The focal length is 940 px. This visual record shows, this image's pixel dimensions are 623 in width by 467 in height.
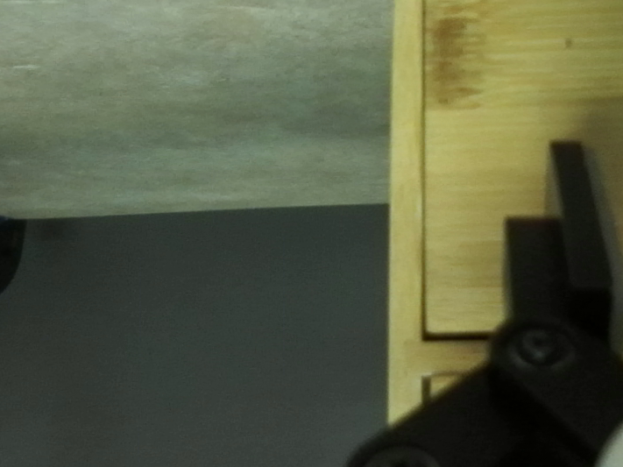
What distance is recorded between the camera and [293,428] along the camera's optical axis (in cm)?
56.5

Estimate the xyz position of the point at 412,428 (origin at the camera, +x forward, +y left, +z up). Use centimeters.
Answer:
(10.4, -1.1, -2.1)

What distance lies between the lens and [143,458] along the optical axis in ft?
1.95

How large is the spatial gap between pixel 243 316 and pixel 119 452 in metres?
0.11

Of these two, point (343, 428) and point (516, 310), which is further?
point (343, 428)

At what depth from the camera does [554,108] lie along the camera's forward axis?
17.5cm

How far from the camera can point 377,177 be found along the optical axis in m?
0.43

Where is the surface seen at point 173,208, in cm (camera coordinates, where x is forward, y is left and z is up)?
(52.8, 7.3, 1.4)

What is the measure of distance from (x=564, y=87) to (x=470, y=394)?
88 mm

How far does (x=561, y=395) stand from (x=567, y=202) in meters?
0.03

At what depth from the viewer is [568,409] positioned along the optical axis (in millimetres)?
96

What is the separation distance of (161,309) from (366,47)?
1.211 ft

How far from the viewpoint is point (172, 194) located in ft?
1.61

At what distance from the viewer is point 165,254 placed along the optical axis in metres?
0.59

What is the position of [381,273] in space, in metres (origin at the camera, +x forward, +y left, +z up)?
(0.551, -0.042, -0.023)

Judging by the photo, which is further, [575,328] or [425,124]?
[425,124]

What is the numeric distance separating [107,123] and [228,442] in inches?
11.09

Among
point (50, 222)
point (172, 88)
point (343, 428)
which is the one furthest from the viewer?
point (50, 222)

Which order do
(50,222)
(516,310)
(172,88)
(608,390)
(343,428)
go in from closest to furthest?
(608,390), (516,310), (172,88), (343,428), (50,222)

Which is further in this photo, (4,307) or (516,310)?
(4,307)

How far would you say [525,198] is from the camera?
0.17 m

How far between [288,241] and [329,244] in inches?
1.01

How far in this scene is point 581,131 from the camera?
0.566 feet
